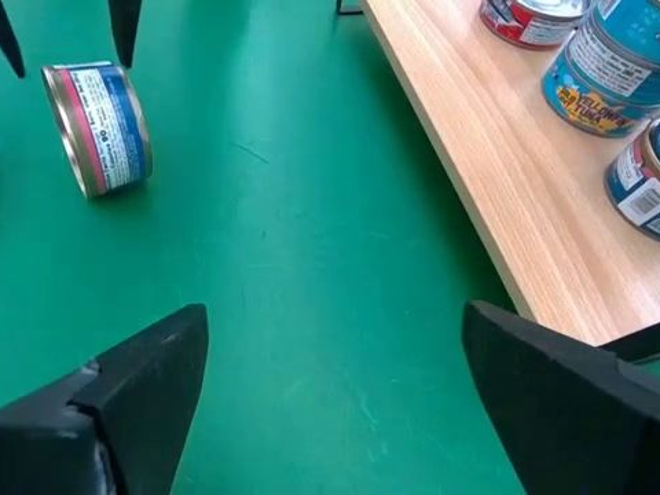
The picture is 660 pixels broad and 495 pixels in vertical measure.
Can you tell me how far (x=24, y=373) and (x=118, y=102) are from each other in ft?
0.542

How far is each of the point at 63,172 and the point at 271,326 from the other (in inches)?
7.49

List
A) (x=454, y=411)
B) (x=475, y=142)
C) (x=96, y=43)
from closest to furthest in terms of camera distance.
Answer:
(x=454, y=411)
(x=475, y=142)
(x=96, y=43)

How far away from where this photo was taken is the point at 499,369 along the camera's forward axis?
93 millimetres

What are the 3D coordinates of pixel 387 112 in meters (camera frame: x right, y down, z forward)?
(0.050, -0.121, 0.405)

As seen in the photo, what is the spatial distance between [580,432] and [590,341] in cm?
22.5

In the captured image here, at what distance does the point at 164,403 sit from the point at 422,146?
351mm

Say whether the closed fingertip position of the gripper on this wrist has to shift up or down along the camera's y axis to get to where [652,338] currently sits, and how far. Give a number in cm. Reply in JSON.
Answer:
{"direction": "down", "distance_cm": 2.1}

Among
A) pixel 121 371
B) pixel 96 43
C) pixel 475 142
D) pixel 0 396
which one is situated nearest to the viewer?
pixel 121 371

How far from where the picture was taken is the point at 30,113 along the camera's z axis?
0.331m

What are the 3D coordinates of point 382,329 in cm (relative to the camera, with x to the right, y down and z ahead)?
(3.4, 5.3, 29.7)

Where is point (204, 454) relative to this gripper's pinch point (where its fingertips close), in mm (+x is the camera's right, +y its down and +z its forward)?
(-70, 95, 129)

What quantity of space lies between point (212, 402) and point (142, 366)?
0.200m

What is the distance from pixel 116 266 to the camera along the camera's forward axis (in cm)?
28.2

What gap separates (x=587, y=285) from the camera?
0.288 m

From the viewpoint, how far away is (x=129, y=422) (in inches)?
2.54

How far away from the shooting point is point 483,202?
1.006 ft

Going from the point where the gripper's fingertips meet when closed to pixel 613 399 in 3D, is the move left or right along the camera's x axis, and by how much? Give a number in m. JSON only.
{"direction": "right", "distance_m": 0.038}

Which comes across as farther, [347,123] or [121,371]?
[347,123]

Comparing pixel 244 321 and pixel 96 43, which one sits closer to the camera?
pixel 244 321

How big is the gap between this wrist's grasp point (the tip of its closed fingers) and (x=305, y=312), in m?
0.185

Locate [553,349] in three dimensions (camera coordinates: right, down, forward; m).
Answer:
(0.038, 0.018, 0.080)

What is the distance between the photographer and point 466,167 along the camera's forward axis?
320mm

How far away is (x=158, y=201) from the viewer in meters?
0.313

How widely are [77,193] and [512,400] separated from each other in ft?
1.021

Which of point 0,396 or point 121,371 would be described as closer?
point 121,371

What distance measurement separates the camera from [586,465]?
71 mm
